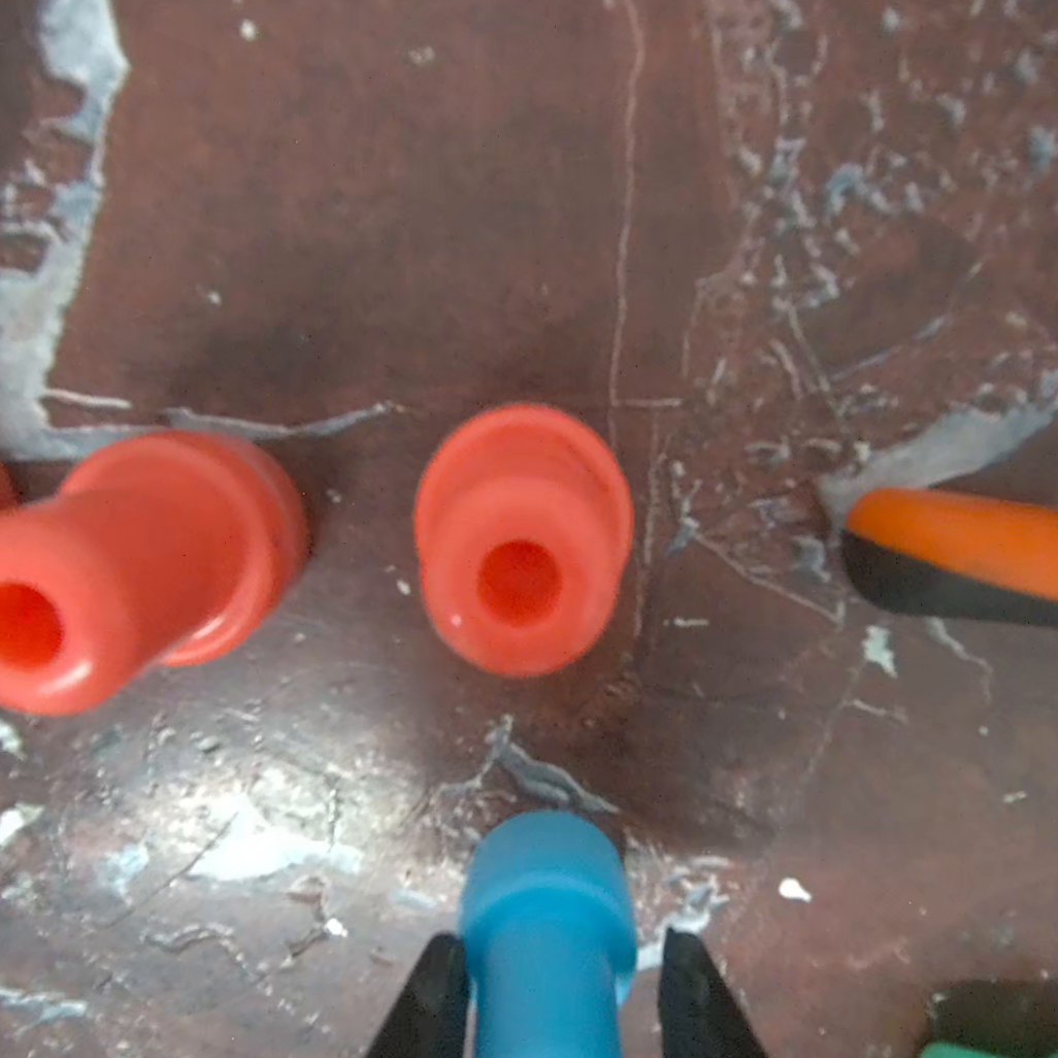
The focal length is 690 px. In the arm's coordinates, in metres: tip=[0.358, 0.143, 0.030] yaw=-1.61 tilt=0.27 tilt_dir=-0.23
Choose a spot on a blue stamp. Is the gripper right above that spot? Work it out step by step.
Blue stamp: pixel (548, 1034)
Going straight down, the gripper lands at: (565, 968)
Gap right in the picture ≈ -0.002 m
Gap up in the picture ≈ 0.007 m, after correcting for the viewing angle (in raw pixels, the point is below the landing spot)
Picture right, in the arm's axes = (cos(yaw), sin(yaw)) = (cos(-1.61), sin(-1.61)) = (-0.039, -0.999)
Picture up, in the arm's axes = (-sin(yaw), cos(yaw)) = (0.999, -0.039)
Move = gap right × picture right + gap up × picture up = -0.002 × (-0.039, -0.999) + 0.007 × (0.999, -0.039) = (0.007, 0.002) m
New position = tip + move = (0.358, 0.143) + (0.007, 0.002) = (0.365, 0.145) m
Distance to move = √(0.007² + 0.002²) = 0.007 m
Lined up (within 0.02 m)? 0.007 < 0.02, so yes
